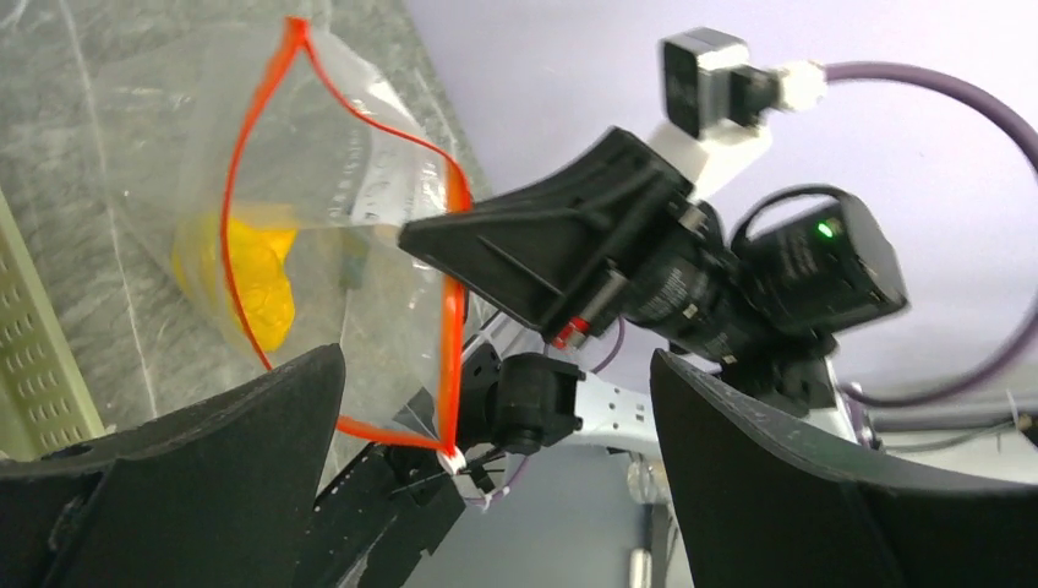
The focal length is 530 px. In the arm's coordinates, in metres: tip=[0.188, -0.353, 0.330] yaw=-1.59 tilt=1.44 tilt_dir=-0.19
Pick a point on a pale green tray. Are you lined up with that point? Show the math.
Pale green tray: pixel (48, 413)
Where the gripper would land if it went straight down: (88, 460)
Gap right in the picture ≈ -0.036 m
Gap up in the picture ≈ 0.014 m
Picture right, in the arm's axes = (cos(yaw), sin(yaw)) = (cos(-1.59), sin(-1.59)) = (-0.019, -1.000)
Picture up, in the arm's axes = (-sin(yaw), cos(yaw)) = (1.000, -0.019)
Move = gap right · picture right + gap up · picture up = -0.036 · (-0.019, -1.000) + 0.014 · (1.000, -0.019) = (0.015, 0.036) m
New position = tip + move = (0.188, -0.353) + (0.015, 0.036) = (0.203, -0.317) m
Length of the move = √(0.015² + 0.036²) = 0.039 m
Lined up (within 0.02 m)? 0.039 ≥ 0.02, so no
